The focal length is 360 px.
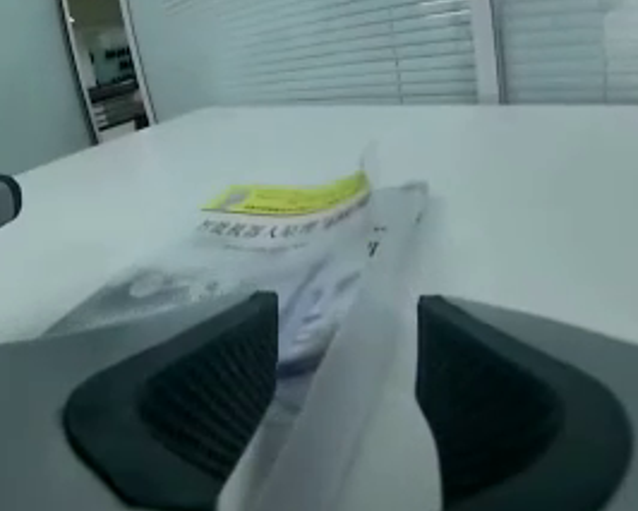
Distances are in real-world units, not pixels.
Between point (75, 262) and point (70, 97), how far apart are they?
5.966ft

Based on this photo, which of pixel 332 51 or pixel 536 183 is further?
pixel 332 51

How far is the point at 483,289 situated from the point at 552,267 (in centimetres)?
4.5

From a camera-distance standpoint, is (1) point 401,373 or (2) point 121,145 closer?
(1) point 401,373

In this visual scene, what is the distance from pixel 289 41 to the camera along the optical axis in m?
0.637

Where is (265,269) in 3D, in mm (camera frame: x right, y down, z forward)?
(-32, 9, 224)

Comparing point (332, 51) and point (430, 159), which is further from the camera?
point (332, 51)

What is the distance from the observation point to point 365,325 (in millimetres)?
188

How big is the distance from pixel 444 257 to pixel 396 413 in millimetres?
107

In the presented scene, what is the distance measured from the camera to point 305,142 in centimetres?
47.5

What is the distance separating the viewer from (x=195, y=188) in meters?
0.398

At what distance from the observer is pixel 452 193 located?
0.945 feet

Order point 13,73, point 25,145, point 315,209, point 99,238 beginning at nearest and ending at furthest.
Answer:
point 315,209 < point 99,238 < point 13,73 < point 25,145

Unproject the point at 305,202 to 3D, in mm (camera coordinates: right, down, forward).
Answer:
(-10, -40, 282)

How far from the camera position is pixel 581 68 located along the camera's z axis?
36.8 centimetres

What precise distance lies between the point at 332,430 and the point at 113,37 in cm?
281.5

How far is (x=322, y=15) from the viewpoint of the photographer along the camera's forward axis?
55.7 cm

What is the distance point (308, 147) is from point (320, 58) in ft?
0.933

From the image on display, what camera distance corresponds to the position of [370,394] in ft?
0.531

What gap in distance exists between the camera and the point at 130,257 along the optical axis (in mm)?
290

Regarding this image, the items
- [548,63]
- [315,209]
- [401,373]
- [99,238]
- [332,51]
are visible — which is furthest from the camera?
[332,51]

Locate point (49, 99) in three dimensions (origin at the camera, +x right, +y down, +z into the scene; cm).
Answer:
(-137.2, -66.7, 147.3)

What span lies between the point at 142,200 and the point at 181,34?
70.0 centimetres
